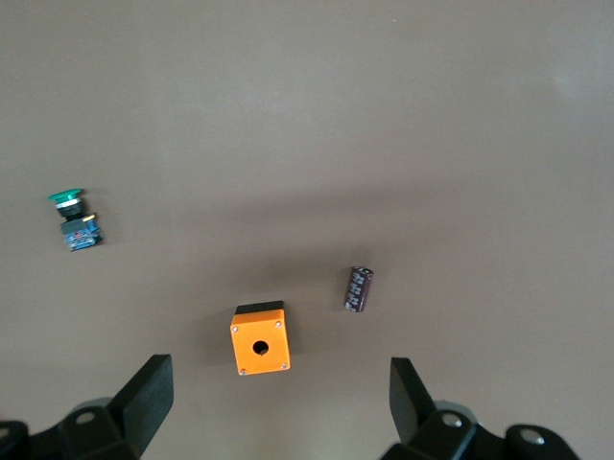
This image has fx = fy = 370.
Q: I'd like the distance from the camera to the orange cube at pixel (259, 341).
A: ~52 centimetres
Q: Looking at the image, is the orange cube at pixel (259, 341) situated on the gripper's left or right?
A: left
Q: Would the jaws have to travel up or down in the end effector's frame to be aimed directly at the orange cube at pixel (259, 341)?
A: down
